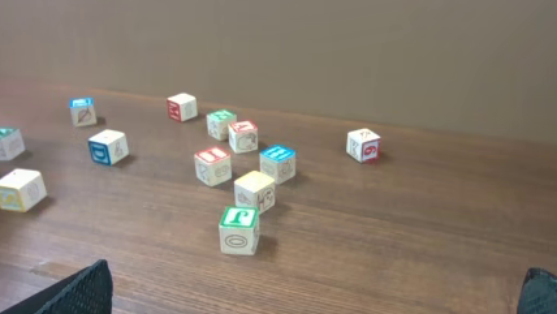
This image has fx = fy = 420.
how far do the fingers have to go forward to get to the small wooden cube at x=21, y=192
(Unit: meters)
0.269 m.
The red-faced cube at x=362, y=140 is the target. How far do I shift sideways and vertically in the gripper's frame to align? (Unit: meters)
Right 0.054 m / down 0.151 m.
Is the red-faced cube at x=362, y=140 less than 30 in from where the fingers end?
Yes.
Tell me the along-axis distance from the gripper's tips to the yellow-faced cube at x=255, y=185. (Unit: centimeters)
28.4 cm.
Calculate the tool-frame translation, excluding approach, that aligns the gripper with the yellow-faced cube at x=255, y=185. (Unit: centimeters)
Left 6.1 cm / down 14.8 cm.
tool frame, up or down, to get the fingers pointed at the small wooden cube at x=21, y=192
Down.
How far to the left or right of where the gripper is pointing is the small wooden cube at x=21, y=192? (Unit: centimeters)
Left 28.5 cm.
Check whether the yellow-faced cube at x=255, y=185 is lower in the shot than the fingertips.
No.
